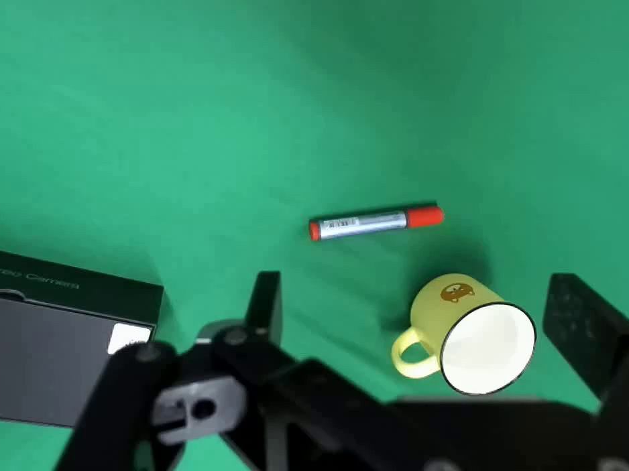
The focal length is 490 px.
### Turning the camera which way, right or left, would succeed in moving the cup toward the centre of the frame? Return JSON.
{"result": "right"}

### Hit the cup from its right side, as seen in the image: would it move toward the picture's middle? Return JSON.
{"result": "yes"}

